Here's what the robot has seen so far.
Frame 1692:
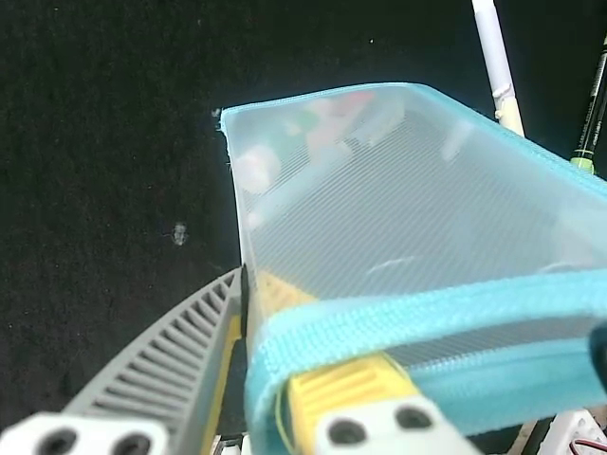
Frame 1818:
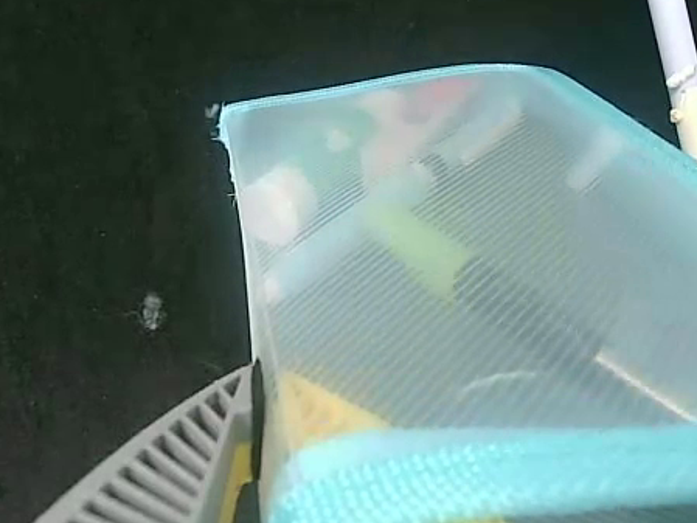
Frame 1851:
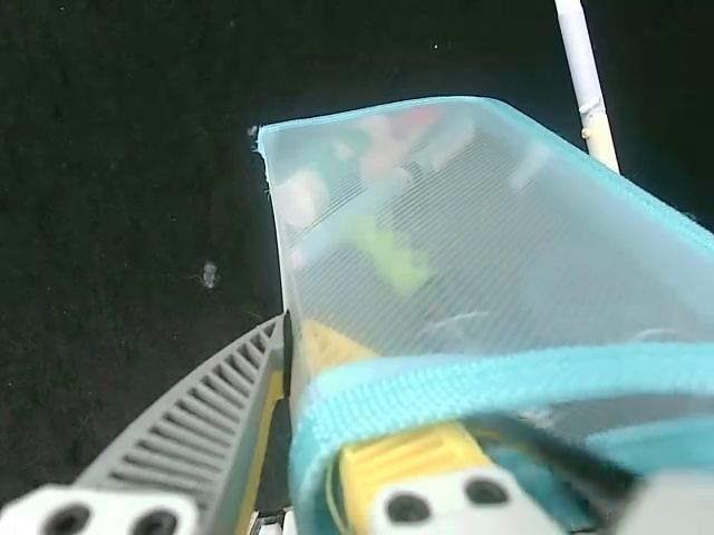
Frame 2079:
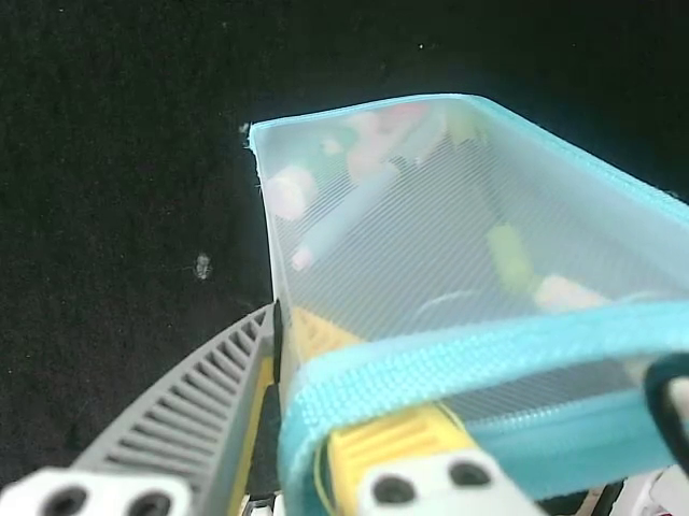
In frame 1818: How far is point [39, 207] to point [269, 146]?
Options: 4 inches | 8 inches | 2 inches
4 inches

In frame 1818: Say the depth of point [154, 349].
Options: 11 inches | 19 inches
11 inches

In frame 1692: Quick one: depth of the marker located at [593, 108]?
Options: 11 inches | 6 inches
11 inches

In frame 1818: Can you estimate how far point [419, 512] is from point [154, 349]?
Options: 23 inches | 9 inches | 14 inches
9 inches

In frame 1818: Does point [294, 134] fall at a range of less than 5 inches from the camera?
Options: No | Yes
No

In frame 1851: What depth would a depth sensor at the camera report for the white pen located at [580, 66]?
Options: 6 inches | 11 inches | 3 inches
11 inches

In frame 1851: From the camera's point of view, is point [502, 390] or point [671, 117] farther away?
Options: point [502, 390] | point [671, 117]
point [671, 117]

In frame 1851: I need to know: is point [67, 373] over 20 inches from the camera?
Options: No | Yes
No

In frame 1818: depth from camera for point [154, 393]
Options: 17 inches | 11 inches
11 inches

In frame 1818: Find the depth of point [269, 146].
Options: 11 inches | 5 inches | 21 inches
11 inches

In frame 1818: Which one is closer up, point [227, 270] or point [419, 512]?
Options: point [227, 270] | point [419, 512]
point [419, 512]

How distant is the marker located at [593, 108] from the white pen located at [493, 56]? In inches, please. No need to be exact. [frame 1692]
3 inches

